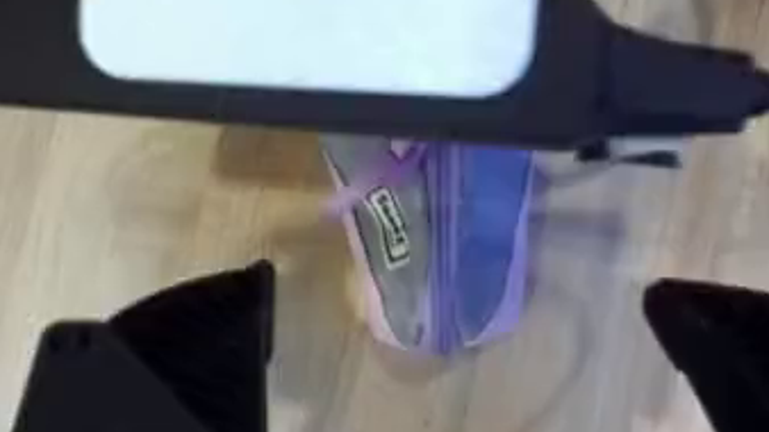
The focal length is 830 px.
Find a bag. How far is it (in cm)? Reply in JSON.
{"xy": [431, 205], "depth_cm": 33.4}
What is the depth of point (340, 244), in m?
0.422
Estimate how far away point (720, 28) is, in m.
0.402
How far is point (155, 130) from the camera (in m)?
0.443
